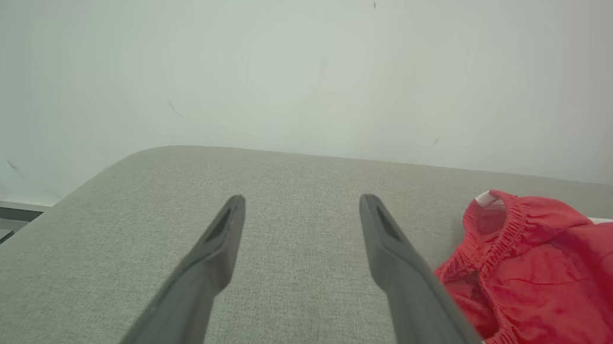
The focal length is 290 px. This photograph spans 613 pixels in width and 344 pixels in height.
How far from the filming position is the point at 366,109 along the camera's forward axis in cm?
62.0

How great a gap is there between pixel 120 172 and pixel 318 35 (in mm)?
429

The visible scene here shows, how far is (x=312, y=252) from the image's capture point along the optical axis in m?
0.263

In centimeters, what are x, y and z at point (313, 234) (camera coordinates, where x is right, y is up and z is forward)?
(0.8, -6.4, 28.5)

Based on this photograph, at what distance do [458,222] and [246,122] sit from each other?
1.537ft

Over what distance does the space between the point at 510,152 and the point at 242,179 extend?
611mm

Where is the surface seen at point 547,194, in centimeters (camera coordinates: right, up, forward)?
(36.0, -3.3, 42.0)

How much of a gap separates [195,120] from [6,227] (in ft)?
1.994

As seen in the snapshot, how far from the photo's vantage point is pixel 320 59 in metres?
0.587

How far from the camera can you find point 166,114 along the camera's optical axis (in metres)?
0.634

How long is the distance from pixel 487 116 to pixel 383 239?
2.164 feet

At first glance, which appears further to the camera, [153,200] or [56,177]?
[56,177]

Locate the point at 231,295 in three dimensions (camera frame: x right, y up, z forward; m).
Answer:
(-0.060, -0.100, 0.219)

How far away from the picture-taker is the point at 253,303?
0.707 feet

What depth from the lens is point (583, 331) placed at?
192 millimetres

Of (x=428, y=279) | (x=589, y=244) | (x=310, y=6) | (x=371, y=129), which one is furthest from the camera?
(x=371, y=129)

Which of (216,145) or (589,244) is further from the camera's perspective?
(216,145)

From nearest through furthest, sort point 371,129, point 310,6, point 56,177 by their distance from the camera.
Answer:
point 310,6 → point 371,129 → point 56,177

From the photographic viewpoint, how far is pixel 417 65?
0.586 meters

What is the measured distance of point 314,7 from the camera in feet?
1.820

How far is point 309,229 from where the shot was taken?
0.291 metres

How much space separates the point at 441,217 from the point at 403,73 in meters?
0.367

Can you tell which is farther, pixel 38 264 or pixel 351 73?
pixel 351 73
